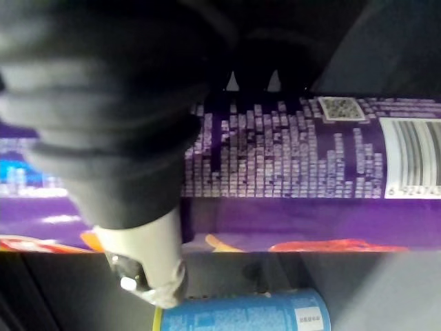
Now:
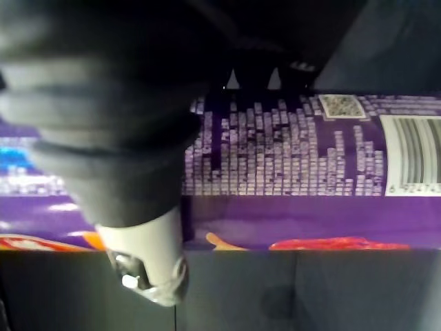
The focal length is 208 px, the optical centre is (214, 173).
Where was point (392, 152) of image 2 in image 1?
moved
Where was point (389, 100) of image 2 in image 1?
on the gripper
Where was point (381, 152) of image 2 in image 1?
moved
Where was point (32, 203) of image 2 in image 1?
moved
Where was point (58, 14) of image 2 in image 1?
on the gripper
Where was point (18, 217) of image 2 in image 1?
moved
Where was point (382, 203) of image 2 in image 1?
moved
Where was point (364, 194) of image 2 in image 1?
moved
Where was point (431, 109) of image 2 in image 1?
moved
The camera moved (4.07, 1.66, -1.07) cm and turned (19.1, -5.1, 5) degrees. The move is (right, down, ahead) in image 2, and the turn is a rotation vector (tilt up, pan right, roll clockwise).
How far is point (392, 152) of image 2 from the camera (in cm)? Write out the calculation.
In image 1: it moved, so can't triangulate
Estimated depth ≈ 7.2 cm
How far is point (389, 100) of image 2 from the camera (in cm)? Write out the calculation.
In image 1: it moves with the camera, so can't triangulate
Estimated depth ≈ 8.3 cm
